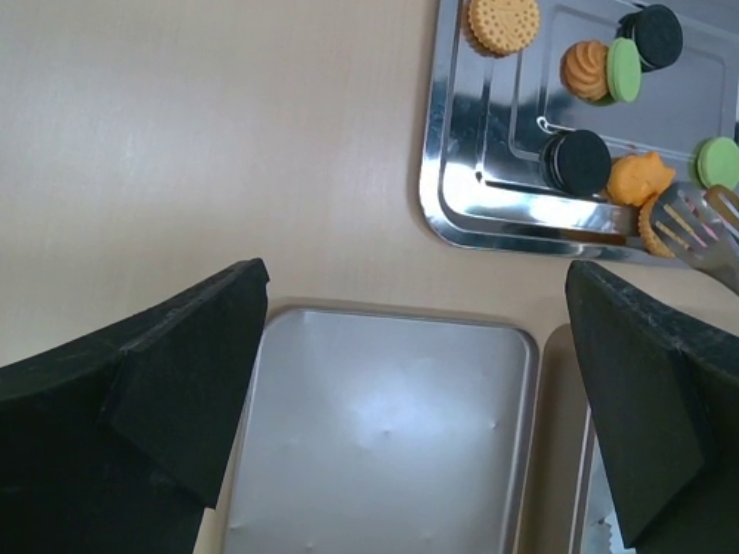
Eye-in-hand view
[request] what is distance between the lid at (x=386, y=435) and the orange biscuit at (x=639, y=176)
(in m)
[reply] ~0.247 meters
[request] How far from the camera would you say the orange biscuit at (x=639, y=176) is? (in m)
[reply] ~0.416 meters
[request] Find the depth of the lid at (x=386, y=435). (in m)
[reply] ~0.350 meters
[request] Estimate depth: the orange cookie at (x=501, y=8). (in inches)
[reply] ~14.5 inches
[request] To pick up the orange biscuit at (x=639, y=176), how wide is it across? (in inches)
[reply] ~1.8 inches
